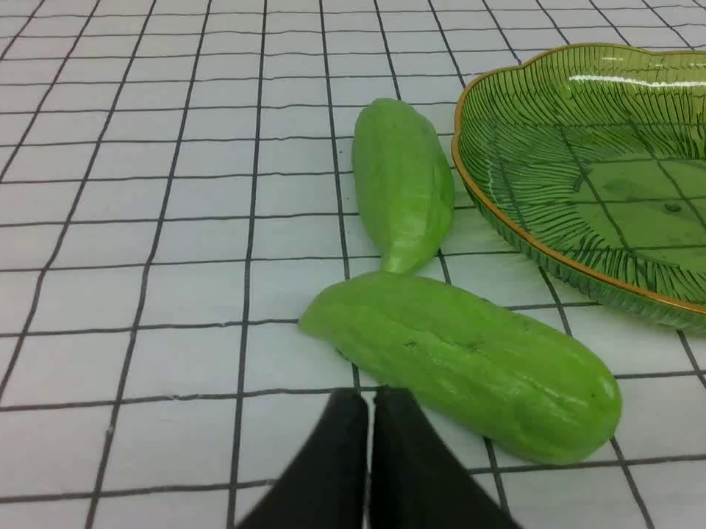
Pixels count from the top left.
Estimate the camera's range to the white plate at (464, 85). There isn't a white plate in this view.
